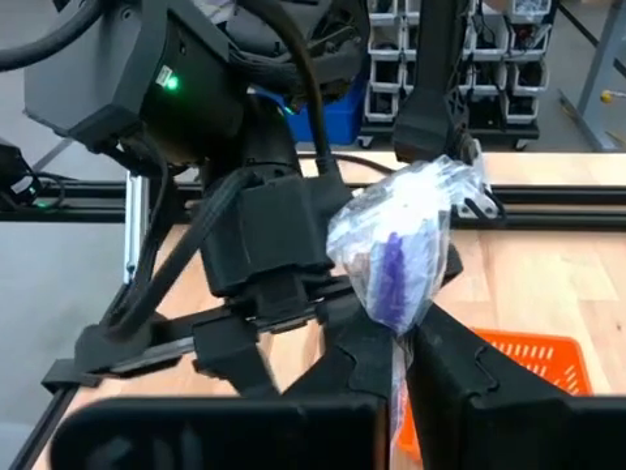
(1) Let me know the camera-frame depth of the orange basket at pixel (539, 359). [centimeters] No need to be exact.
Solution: 36 centimeters
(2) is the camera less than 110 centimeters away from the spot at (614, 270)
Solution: yep
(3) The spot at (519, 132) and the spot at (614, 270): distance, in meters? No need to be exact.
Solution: 1.84 meters
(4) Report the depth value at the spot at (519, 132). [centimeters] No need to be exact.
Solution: 206 centimeters
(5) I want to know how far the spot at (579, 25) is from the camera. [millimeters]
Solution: 3133 millimeters
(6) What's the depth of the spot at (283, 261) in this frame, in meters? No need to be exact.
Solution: 0.16 meters
